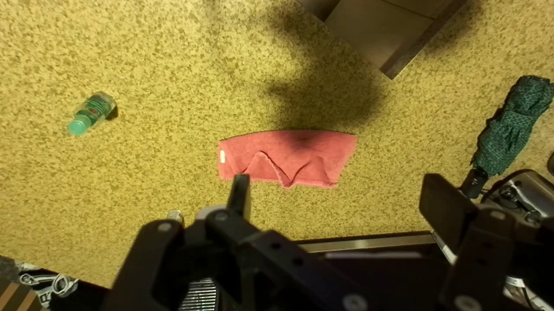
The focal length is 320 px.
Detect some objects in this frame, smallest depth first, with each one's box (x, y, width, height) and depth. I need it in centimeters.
- small green bottle: [68, 92, 48, 44]; 53.0 cm
- cardboard box: [299, 0, 168, 79]; 54.9 cm
- dark green folded umbrella: [472, 76, 82, 101]; 61.9 cm
- red cloth: [219, 130, 137, 58]; 65.4 cm
- silver metal device: [482, 170, 72, 56]; 68.5 cm

